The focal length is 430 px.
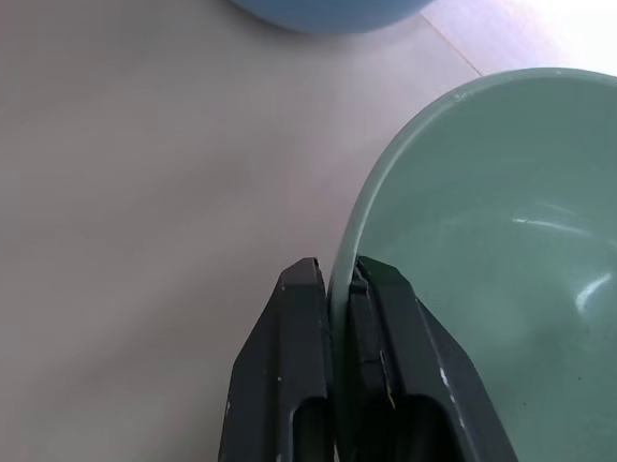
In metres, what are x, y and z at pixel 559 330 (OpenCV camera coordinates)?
(0.076, 0.030, 0.131)

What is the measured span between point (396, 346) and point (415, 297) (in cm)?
1.2

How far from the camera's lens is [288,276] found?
77mm

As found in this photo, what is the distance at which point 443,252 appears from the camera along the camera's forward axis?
0.12 meters

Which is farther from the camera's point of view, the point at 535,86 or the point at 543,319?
the point at 543,319

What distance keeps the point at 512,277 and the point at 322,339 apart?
88mm

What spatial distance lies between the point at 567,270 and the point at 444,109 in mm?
82

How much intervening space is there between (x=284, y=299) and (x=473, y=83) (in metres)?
0.06

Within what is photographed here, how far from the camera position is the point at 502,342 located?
0.13 m

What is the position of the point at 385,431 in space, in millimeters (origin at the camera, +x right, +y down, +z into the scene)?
(11, 29, 63)

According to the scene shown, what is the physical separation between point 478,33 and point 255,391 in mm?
208

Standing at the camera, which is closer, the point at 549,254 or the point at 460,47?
the point at 549,254

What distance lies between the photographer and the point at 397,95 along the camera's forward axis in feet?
0.58

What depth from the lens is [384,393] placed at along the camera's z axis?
62mm

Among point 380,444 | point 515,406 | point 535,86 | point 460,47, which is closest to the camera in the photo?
point 380,444

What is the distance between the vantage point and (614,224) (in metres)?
0.13

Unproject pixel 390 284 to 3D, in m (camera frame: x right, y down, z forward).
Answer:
(0.014, 0.009, 0.076)

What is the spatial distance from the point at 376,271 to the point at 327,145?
0.09 meters

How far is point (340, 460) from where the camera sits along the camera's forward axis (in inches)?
2.72

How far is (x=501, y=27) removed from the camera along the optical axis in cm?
21.3

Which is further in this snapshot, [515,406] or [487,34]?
[487,34]

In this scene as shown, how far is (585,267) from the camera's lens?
13.3cm

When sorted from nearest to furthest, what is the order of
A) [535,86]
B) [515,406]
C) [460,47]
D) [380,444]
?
1. [380,444]
2. [535,86]
3. [515,406]
4. [460,47]
